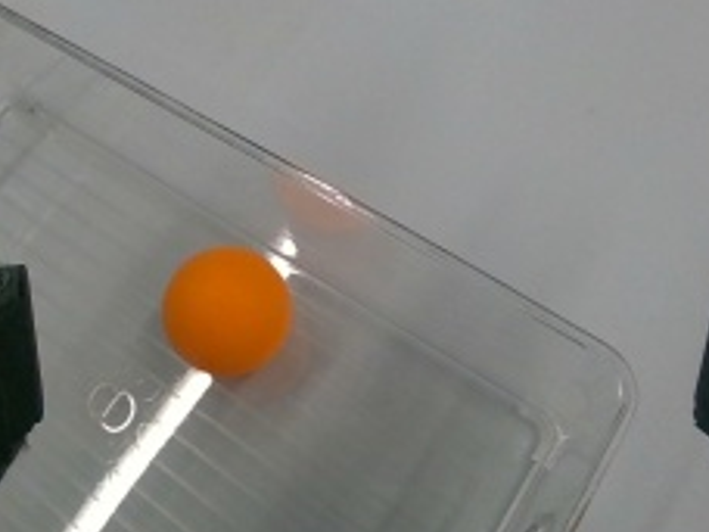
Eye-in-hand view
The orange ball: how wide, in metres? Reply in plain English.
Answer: Approximately 0.040 m.
